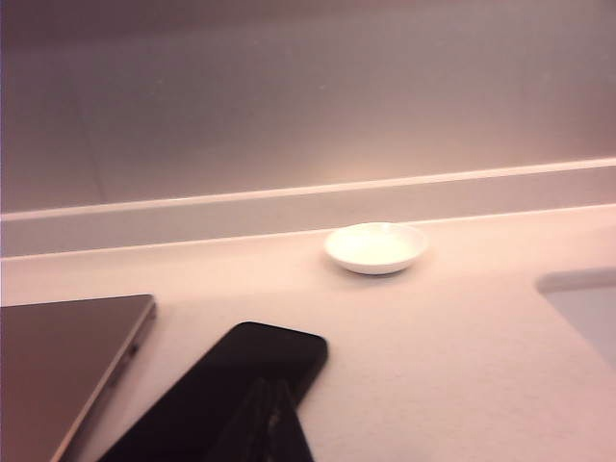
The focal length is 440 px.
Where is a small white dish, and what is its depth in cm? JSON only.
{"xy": [376, 248], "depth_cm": 45.9}
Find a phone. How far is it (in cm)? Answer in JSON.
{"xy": [231, 386], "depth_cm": 27.6}
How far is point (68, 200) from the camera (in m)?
0.53
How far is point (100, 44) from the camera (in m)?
0.46
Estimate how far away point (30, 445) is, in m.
0.23
